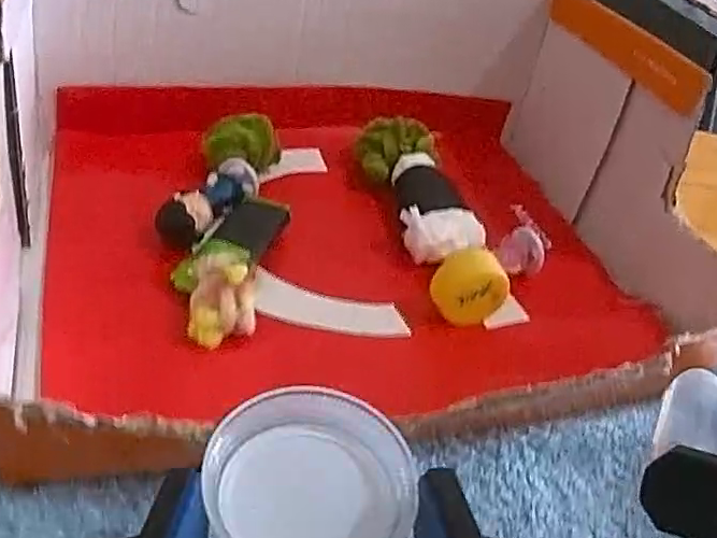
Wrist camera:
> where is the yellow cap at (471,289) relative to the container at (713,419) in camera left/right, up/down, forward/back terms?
Left 3.6 centimeters / up 3.5 centimeters / forward 10.6 centimeters.
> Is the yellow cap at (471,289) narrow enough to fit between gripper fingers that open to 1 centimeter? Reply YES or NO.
NO.
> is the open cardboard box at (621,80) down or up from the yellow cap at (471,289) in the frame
Up.
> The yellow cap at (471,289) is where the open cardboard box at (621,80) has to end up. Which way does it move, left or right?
Left.
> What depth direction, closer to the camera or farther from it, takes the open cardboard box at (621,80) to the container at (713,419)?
Closer.
